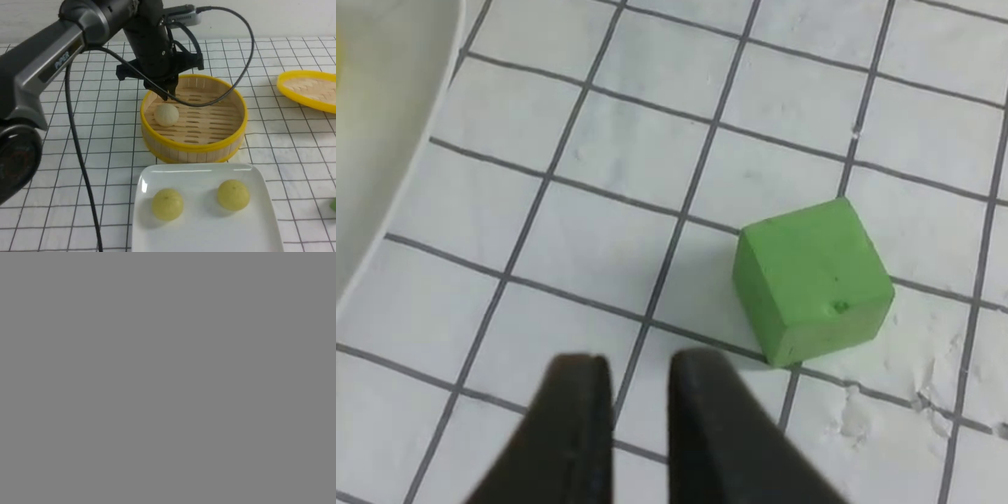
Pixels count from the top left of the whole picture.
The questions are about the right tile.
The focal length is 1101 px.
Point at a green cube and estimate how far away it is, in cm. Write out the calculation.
Pixel: (814, 282)
Opposite edges: (742, 304), (881, 259)
Size in pixels = √((881 - 742)² + (304 - 259)²) = 146 px
Actual size ≈ 4.3 cm
Depth = focal length × actual size / size in pixels = 1101 × 4.3 / 146 = 32.4 cm
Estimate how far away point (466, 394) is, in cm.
32.6
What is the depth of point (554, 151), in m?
0.376
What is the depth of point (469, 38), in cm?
40.5
